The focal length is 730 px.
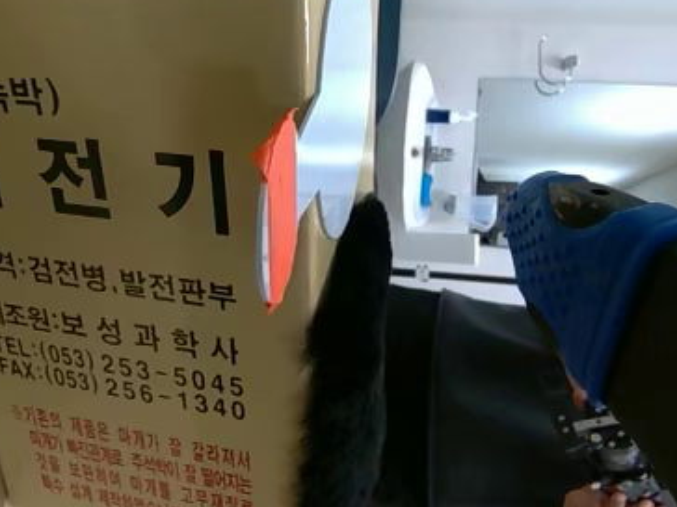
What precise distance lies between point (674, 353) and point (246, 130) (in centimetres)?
8.8

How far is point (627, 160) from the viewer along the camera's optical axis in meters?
2.924

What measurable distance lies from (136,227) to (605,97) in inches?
103.26

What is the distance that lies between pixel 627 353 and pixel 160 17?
0.325 ft

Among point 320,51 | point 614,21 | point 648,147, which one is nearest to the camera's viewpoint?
point 320,51

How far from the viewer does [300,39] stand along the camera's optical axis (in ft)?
0.440

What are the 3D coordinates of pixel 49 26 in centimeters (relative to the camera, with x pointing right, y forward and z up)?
(-5.9, 14.1, 4.6)

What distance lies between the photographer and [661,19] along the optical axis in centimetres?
237.9

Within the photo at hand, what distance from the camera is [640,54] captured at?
243.1cm

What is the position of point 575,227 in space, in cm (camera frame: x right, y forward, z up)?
(3.2, 10.1, 0.4)

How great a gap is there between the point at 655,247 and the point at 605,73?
2.592 meters

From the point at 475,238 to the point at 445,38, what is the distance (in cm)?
76.7

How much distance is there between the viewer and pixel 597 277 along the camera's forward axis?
0.097 metres

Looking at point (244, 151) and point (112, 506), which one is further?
point (112, 506)

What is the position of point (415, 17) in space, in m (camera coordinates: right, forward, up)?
(0.275, 2.568, 0.848)

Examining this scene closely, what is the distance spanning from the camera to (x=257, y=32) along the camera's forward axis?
133 mm

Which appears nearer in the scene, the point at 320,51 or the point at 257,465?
the point at 320,51

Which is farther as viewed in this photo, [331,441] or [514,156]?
[514,156]

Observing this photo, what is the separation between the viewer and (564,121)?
108.50 inches

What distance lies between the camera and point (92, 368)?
193 millimetres

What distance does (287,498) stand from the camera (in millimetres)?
199

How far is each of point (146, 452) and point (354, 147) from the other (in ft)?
0.335

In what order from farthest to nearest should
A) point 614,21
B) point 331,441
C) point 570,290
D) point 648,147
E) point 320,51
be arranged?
point 648,147 → point 614,21 → point 331,441 → point 320,51 → point 570,290
